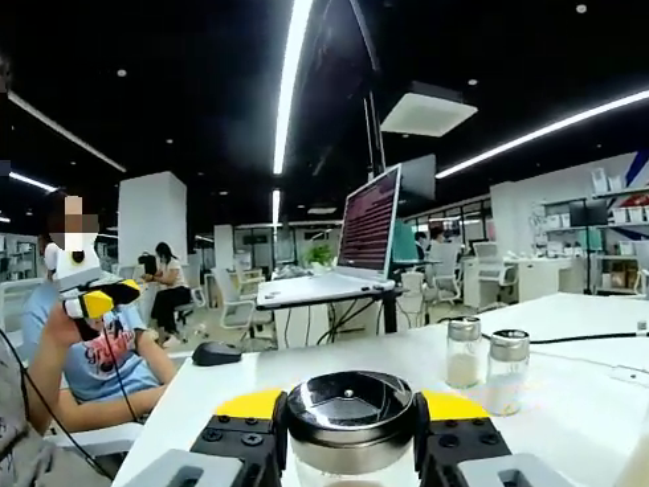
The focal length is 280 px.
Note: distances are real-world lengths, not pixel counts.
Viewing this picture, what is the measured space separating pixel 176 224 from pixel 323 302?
187.68 inches

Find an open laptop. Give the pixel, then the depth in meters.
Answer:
[368, 225], 0.655 meters

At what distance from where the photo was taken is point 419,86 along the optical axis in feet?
8.197

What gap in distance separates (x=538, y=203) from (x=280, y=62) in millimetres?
4595

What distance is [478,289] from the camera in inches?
129.76

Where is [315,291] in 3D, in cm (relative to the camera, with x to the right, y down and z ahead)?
(-1.8, 9.5, 54.7)

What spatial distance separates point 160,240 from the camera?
399.5 cm

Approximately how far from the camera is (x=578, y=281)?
8.154 ft

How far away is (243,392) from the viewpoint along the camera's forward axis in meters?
0.341

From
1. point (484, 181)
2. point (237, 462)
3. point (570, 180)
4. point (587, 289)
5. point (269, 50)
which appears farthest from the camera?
point (484, 181)

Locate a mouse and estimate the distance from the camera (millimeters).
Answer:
[216,352], 459 millimeters

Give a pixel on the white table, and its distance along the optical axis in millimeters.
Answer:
[567, 417], 160 millimeters

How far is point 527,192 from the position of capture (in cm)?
402.8

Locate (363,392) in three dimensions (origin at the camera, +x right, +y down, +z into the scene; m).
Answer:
(0.015, 0.060, 0.101)

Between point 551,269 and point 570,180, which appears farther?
point 570,180

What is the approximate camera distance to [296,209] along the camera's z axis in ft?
17.367

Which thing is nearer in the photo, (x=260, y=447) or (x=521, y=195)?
(x=260, y=447)

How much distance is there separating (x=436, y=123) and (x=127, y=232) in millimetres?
4809

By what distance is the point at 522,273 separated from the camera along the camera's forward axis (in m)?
2.630

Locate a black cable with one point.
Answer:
(600, 336)

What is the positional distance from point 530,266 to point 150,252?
210.01 inches

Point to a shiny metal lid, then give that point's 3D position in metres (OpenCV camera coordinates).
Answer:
(352,404), at (0.010, 0.061, 0.093)
